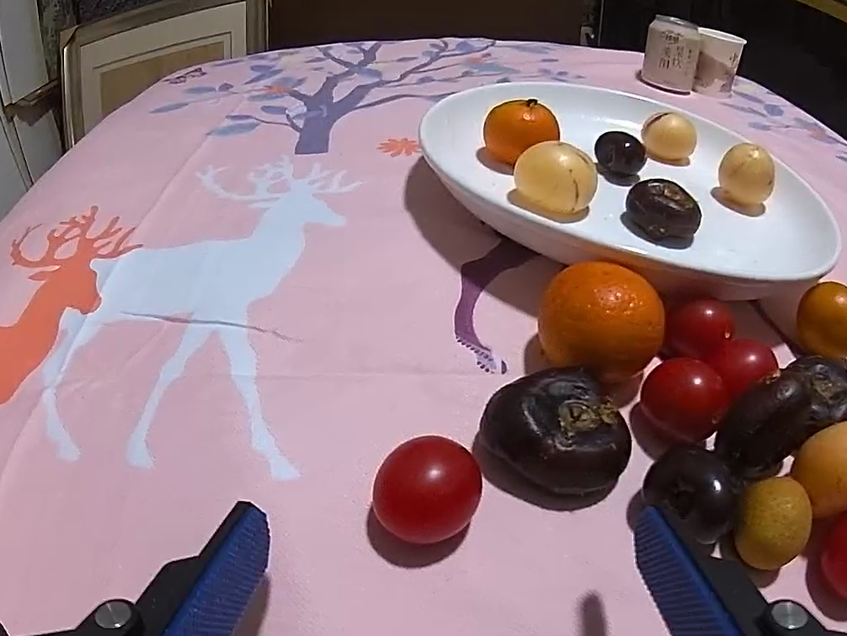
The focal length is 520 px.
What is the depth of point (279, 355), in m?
0.191
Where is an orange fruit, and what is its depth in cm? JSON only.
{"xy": [600, 317], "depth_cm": 16.6}
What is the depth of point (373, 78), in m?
0.464
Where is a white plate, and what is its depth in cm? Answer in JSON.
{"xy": [741, 256], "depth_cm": 24.7}
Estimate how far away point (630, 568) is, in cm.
14.0
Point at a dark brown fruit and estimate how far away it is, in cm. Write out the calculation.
Position in the image: (553, 427)
Edge pixels: (504, 387), (620, 474)
Apparent span = √((620 - 504)² + (474 - 387)²) = 145 px
Actual span ≈ 4.5 cm
Depth = focal length · actual span / apparent span = 520 · 4.5 / 145 = 16.1 cm
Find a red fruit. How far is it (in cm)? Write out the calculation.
Position in the image: (427, 484)
Edge pixels: (402, 540), (451, 441)
Apparent span = √((451 - 402)² + (540 - 441)²) = 110 px
Actual span ≈ 3.0 cm
Depth = focal length · actual span / apparent span = 520 · 3.0 / 110 = 14.2 cm
